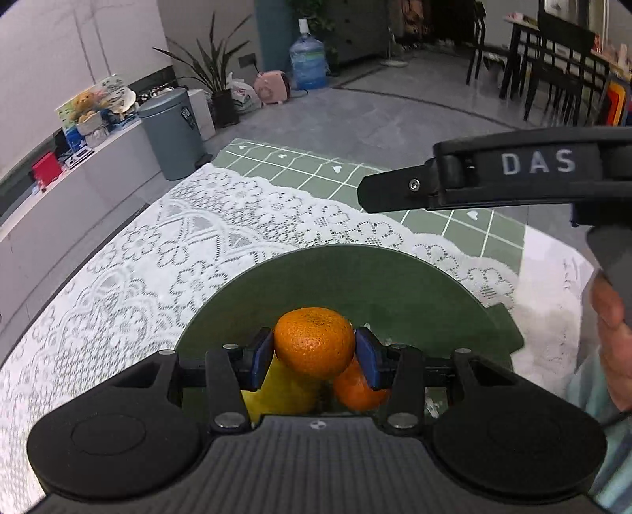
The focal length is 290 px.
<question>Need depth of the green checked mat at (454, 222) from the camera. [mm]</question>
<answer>Its depth is about 320 mm.</answer>
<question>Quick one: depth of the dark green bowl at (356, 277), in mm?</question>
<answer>209 mm or so.</answer>
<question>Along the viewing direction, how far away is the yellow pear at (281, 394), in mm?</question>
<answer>Maybe 160 mm.</answer>
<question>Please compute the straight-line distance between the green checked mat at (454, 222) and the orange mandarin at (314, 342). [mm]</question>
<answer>Close to 264 mm.</answer>
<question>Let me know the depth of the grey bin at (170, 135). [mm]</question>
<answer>Close to 1119 mm.</answer>
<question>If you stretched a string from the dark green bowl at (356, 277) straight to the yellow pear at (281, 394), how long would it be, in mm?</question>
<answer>Estimated: 96 mm.</answer>
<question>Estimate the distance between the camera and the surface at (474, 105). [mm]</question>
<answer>1655 mm or so.</answer>
